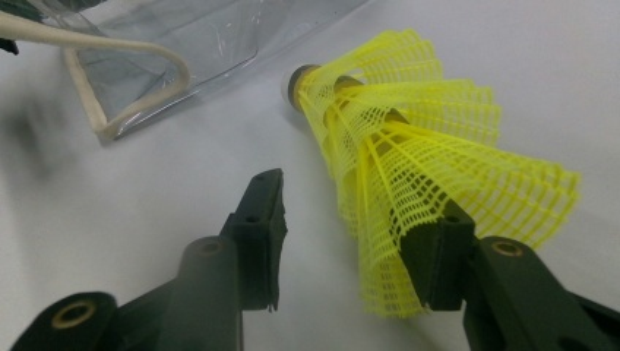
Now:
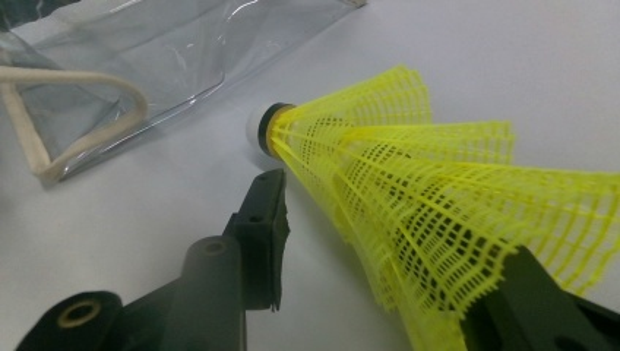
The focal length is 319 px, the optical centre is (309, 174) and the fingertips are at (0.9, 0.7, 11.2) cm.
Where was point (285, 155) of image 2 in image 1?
[308, 110]
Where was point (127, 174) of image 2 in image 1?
[171, 135]
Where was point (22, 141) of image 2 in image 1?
[85, 105]
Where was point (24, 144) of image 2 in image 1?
[86, 107]
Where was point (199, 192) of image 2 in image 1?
[232, 150]
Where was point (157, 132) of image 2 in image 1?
[196, 100]
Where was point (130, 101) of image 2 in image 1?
[175, 72]
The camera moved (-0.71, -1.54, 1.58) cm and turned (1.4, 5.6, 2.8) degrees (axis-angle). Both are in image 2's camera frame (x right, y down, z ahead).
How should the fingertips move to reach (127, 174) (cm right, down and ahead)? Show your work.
Match in image 1: (171, 135)
Lens distortion: small
Without the rotation = (171, 135) rotated by (-1.4, -5.6, -2.8) degrees = (131, 149)
Shift in y = 149 − 174 = -25 px
Pixels from centre = 149 − 174 = -25 px
Depth = (focal length × move down − pixels from centre × move ahead) ÷ shift = (319 × (-1.54) − (-25) × 1.58) ÷ (-25) = (-491.26 − (-39.5)) ÷ (-25) = -451.76 ÷ (-25) = 18.1 cm
Right of the camera = (x − centre x) × depth ÷ focal length = (127 − 309) × 18.1 ÷ 319 = -10.3 cm
Down from the camera = (y − centre y) × depth ÷ focal length = (174 − 174) × 18.1 ÷ 319 = 0.0 cm
Offset = (right, down, depth) − fingertips = (-10.3, 0.0, 18.1) − (0.9, 0.7, 11.2) = (-11.2, -0.7, 6.9) cm
Would the fingertips close on that exact spot? no
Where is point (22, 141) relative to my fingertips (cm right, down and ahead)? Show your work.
Match in image 1: (85, 105)
Lens distortion: small, but the point shifts too little to triangulate reliably
Depth ≈ 18.8 cm
Right of the camera ≈ -17.1 cm
Down from the camera ≈ -2.0 cm
Offset = (right, down, depth) − fingertips = (-17.1, -2.0, 18.8) − (0.9, 0.7, 11.2) = (-18.0, -2.7, 7.6) cm
Would the fingertips close on that exact spot? no
